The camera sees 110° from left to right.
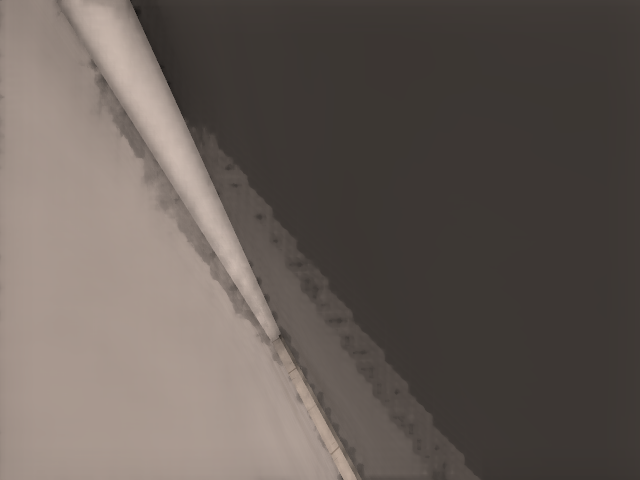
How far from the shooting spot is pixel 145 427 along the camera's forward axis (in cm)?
7.7

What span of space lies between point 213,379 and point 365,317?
4.70 inches

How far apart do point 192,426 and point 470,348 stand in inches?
4.86

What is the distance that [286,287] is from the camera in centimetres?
36.6

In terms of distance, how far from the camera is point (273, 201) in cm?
19.3

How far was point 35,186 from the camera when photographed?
0.09m

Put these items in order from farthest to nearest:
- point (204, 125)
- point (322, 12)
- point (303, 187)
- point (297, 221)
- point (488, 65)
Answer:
point (204, 125) → point (297, 221) → point (303, 187) → point (322, 12) → point (488, 65)

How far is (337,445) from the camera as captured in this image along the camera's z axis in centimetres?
162.6

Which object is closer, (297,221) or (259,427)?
(297,221)

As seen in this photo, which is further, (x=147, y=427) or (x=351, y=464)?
(x=351, y=464)

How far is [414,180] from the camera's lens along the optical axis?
6.1cm

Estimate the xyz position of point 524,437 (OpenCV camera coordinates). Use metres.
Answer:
(0.063, 0.061, 0.070)

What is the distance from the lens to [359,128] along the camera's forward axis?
7.0cm

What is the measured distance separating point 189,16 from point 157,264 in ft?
0.59

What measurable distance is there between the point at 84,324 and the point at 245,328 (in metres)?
0.50

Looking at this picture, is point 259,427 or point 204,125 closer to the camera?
point 259,427

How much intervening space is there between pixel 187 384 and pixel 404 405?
0.437ft

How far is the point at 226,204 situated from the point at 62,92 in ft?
1.50

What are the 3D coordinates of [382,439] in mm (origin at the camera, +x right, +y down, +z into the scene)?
(73, 234, 265)

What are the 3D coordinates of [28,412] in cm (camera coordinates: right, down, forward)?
(-6.2, 3.7, 4.8)

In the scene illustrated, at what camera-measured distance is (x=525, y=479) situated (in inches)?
3.10

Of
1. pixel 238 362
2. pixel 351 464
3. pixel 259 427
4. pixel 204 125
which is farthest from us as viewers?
pixel 351 464

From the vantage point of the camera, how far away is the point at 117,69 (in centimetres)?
43.1
